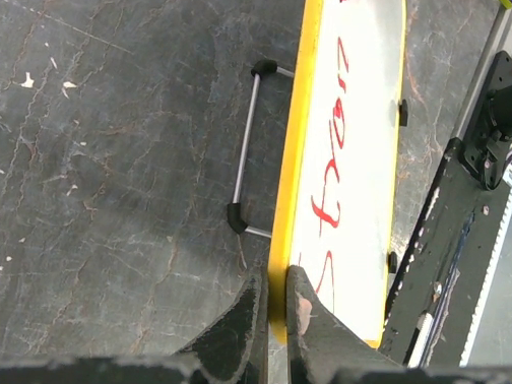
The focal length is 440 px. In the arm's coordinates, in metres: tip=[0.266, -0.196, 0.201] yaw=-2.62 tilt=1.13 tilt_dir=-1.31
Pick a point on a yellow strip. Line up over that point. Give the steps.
Yellow strip: pixel (308, 43)
Going straight down, the gripper lands at: (150, 291)
Gap right in the picture: about 0.009 m
Gap up in the picture: about 0.085 m
Picture right, in the arm's axes = (cos(yaw), sin(yaw)) = (cos(-2.62), sin(-2.62)) = (-0.867, -0.498)
Picture up, in the arm's axes = (-sin(yaw), cos(yaw)) = (0.498, -0.867)
Move = gap right * picture right + gap up * picture up = 0.009 * (-0.867, -0.498) + 0.085 * (0.498, -0.867) = (0.035, -0.078) m
Target = tip + move = (0.266, -0.196) + (0.035, -0.078) = (0.301, -0.274) m
Distance to move = sqrt(0.035^2 + (-0.078)^2) = 0.085 m
Lined up to begin with (within 0.02 m)? 0.085 >= 0.02, so no
